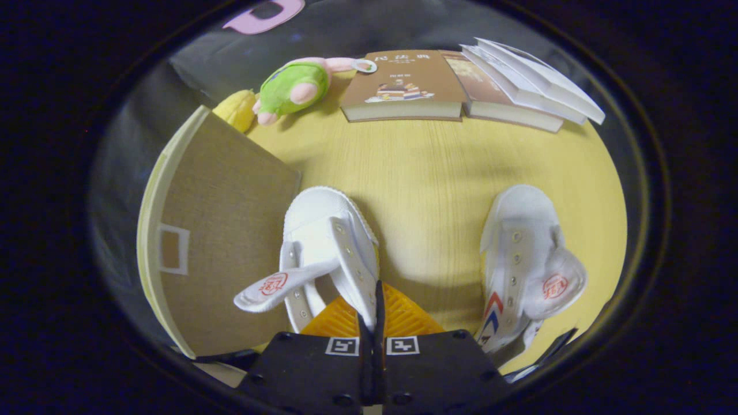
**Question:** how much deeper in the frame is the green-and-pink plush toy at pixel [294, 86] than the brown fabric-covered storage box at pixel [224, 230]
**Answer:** 0.069 m.

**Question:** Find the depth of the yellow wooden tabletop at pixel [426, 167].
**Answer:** 0.206 m.

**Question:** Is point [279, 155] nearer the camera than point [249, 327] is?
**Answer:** No.

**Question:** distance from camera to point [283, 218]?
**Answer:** 0.219 m.

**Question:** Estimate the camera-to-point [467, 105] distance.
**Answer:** 0.190 m.

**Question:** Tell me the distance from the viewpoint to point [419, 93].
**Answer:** 0.193 m.

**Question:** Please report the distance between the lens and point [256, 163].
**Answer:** 0.169 m.

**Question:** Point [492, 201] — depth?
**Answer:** 0.179 m.

